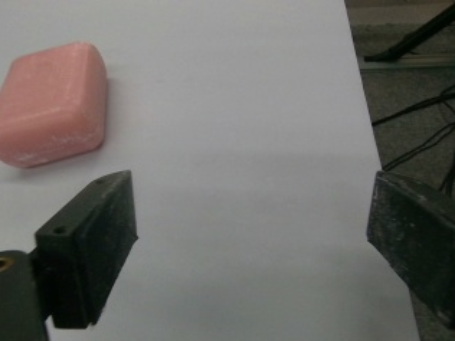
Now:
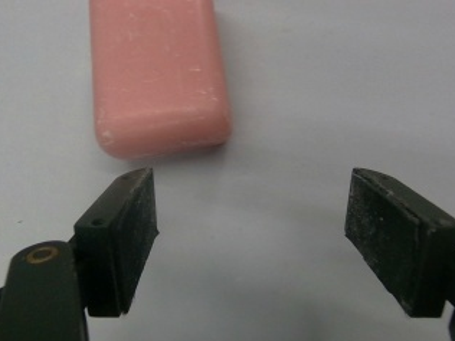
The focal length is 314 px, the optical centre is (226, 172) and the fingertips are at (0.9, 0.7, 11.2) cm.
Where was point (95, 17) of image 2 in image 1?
[9, 71]
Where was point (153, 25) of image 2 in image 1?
[45, 69]
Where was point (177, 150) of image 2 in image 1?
[53, 149]
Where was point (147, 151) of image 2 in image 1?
[26, 150]
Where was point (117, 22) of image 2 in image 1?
[22, 71]
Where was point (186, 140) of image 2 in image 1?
[55, 135]
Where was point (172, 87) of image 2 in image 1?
[46, 98]
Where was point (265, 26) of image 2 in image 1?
[144, 80]
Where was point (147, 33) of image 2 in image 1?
[40, 74]
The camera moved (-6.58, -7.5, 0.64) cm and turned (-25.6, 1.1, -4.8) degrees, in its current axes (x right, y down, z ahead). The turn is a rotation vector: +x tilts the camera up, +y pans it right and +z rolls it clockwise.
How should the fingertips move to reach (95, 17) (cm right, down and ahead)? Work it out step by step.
Same point in image 1: (9, 71)
Lens distortion: small
With the camera's turn undone = (9, 71) rotated by (25.6, -1.1, 4.8) degrees = (-56, -158)
Parallax in y = -158 - 17 = -175 px
Pixels from centre = -158 - 172 = -330 px
Depth = (focal length * move down - pixels from centre * move ahead) / parallax = (314 * (-7.5) - (-330) * 0.64) / (-175) = (-2355 - (-211.2)) / (-175) = -2143.8 / (-175) = 12.3 cm
Right of the camera = (x - centre x) * depth / focal length = (95 - 226) * 12.3 / 314 = -5.1 cm
Down from the camera = (y - centre y) * depth / focal length = (17 - 172) * 12.3 / 314 = -6.1 cm
From the fingertips = (right, down, depth) - fingertips = (-5.1, -6.1, 12.3) - (0.9, 0.7, 11.2) = (-6.0, -6.8, 1.1) cm
Would the fingertips close on that exact spot? no
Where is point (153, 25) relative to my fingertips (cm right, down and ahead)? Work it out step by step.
Same point in image 1: (45, 69)
Lens distortion: small
With the camera's turn undone = (45, 69) rotated by (25.6, -1.1, 4.8) degrees = (-6, -156)
Parallax in y = -156 - 25 = -181 px
Pixels from centre = -156 - 172 = -328 px
Depth = (focal length * move down - pixels from centre * move ahead) / parallax = (314 * (-7.5) - (-328) * 0.64) / (-181) = (-2355 - (-209.92)) / (-181) = -2145.08 / (-181) = 11.9 cm
Right of the camera = (x - centre x) * depth / focal length = (153 - 226) * 11.9 / 314 = -2.8 cm
Down from the camera = (y - centre y) * depth / focal length = (25 - 172) * 11.9 / 314 = -5.6 cm
From the fingertips = (right, down, depth) - fingertips = (-2.8, -5.6, 11.9) - (0.9, 0.7, 11.2) = (-3.7, -6.3, 0.7) cm
Would the fingertips close on that exact spot? no
